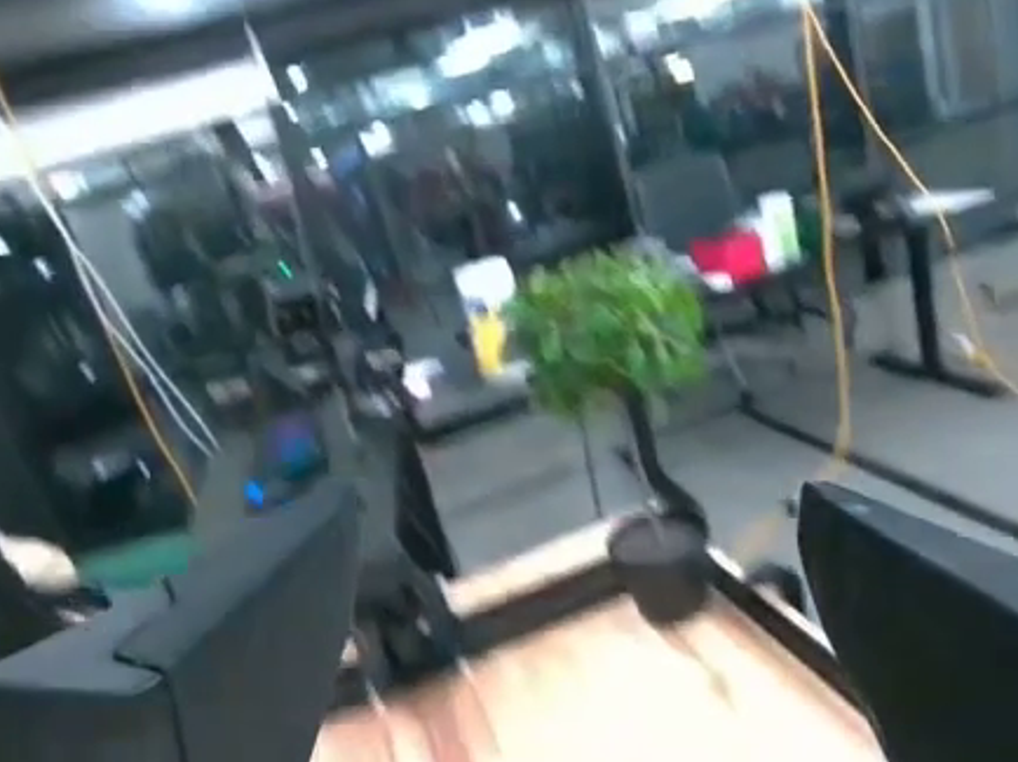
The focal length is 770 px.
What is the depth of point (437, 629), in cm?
91.6
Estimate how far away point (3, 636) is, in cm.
74.6
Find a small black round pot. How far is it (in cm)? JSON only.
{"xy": [655, 549], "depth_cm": 86.4}
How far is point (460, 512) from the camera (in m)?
3.339
